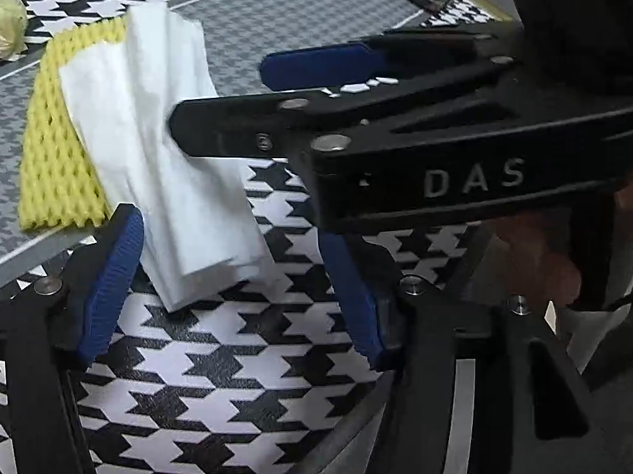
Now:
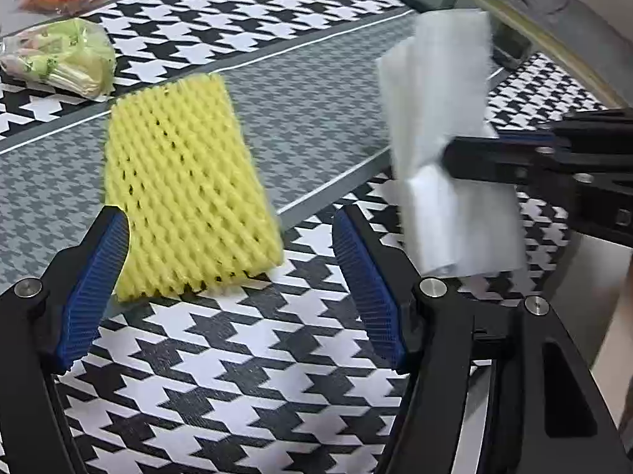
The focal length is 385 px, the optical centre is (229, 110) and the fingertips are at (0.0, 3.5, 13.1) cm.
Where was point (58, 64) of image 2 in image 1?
out of view
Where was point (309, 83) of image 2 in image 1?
[220, 27]
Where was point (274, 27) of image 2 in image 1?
out of view
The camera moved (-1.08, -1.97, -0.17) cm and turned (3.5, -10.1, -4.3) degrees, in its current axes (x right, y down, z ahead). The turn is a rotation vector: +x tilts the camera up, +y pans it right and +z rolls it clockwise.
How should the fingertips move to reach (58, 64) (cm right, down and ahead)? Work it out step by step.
Match in image 1: out of view, so can't triangulate
Depth by eye ~ 21.7 cm
Right of the camera ~ -10.4 cm
Down from the camera ~ -2.8 cm
Offset = (right, down, depth) - fingertips = (-10.4, -2.8, 21.7) - (0.0, 3.5, 13.1) = (-10.4, -6.3, 8.6) cm
If I closed now, would that point be between the fingertips? no
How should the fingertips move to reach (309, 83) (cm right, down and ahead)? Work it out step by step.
Match in image 1: (220, 27)
Lens distortion: small
With the camera's turn undone = (220, 27) rotated by (-3.5, 10.1, 4.3) degrees = (293, 53)
Parallax in y = 53 - 83 = -30 px
Pixels from centre = 53 - 110 = -57 px
Depth = (focal length * move down - pixels from centre * move ahead) / parallax = (385 * (-1.97) - (-57) * (-0.17)) / (-30) = (-758.45 - 9.69) / (-30) = -768.14 / (-30) = 25.6 cm
Right of the camera = (x - centre x) * depth / focal length = (309 - 229) * 25.6 / 385 = 5.3 cm
Down from the camera = (y - centre y) * depth / focal length = (83 - 110) * 25.6 / 385 = -1.8 cm
Offset = (right, down, depth) - fingertips = (5.3, -1.8, 25.6) - (0.0, 3.5, 13.1) = (5.3, -5.3, 12.5) cm
If I closed now, would that point be between the fingertips? no
